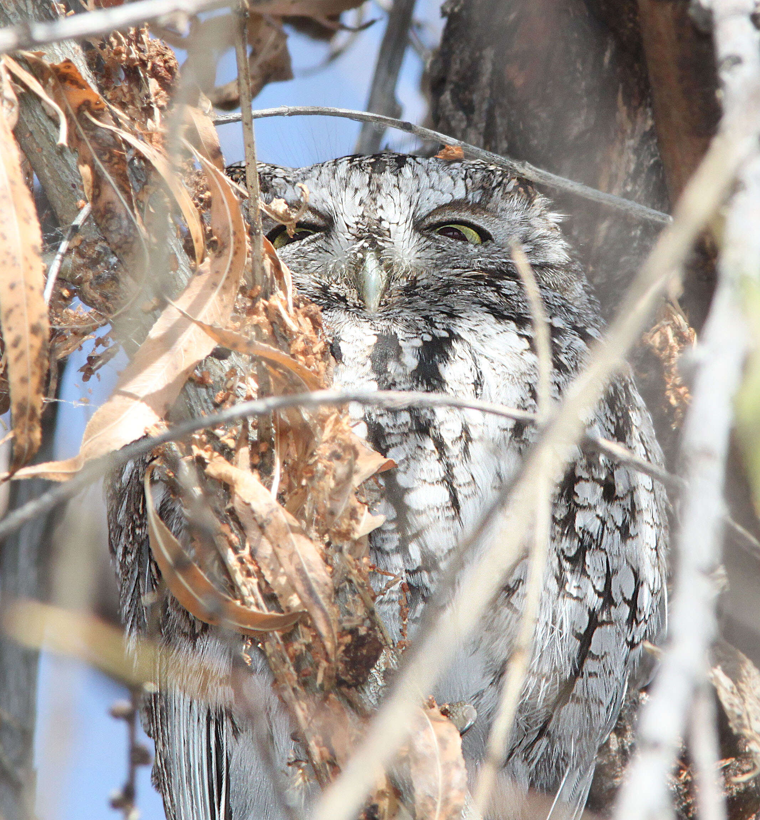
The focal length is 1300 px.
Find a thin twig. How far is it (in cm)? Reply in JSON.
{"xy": [535, 553], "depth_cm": 25.7}
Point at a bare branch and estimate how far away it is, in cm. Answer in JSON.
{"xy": [470, 152], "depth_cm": 32.8}
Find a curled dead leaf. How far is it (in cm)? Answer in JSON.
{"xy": [168, 345], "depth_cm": 26.7}
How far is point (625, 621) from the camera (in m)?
0.339
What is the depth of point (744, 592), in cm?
34.8
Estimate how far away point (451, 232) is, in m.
0.385
